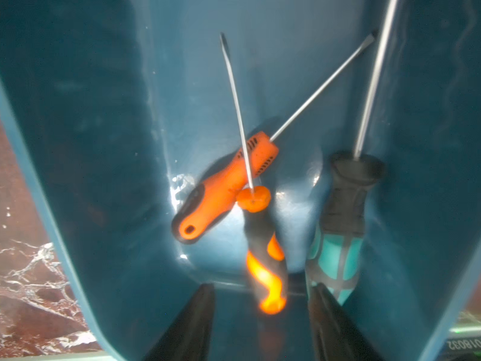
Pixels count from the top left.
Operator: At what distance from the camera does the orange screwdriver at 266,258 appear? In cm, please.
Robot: 13.0 centimetres
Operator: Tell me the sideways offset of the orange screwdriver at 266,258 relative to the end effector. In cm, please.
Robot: Right: 0.3 centimetres
